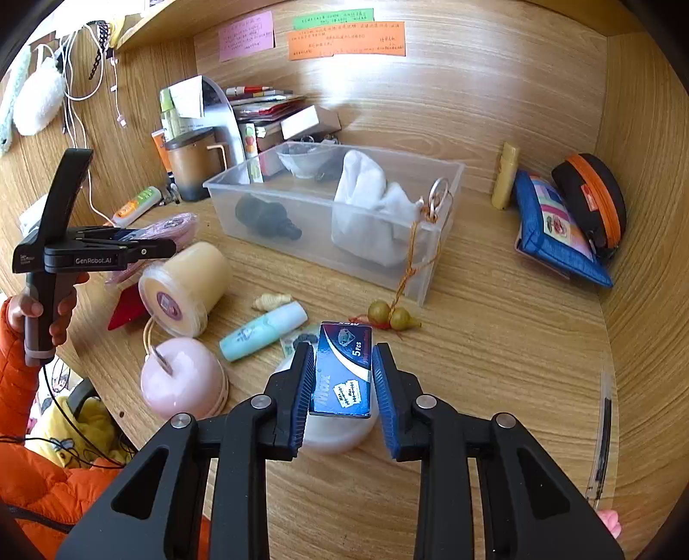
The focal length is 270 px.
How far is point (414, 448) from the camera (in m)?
0.061
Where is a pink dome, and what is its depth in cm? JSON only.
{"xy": [183, 379], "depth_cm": 13.4}
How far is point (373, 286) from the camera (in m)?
0.237
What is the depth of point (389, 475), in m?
0.125
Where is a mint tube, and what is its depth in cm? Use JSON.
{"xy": [263, 332], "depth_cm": 19.0}
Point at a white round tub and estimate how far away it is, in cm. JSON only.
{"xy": [336, 435], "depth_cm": 12.1}
